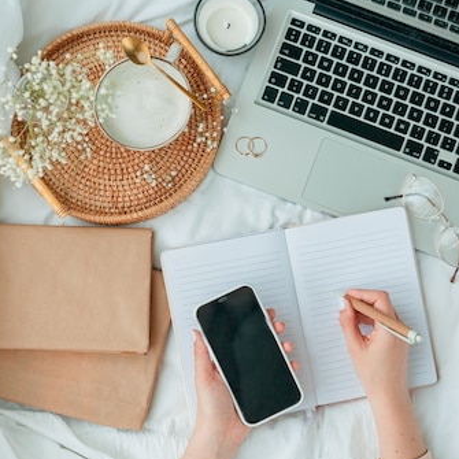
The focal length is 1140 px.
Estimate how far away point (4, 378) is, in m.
1.301
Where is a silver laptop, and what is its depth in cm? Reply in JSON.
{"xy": [391, 84], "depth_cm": 132.5}
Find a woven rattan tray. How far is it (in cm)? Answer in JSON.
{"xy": [128, 167], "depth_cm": 131.3}
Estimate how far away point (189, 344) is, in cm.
130.4
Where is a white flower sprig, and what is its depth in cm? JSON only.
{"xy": [43, 113], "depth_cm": 126.9}
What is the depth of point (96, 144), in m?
1.312
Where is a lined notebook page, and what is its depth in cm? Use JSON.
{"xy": [355, 269], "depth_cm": 131.8}
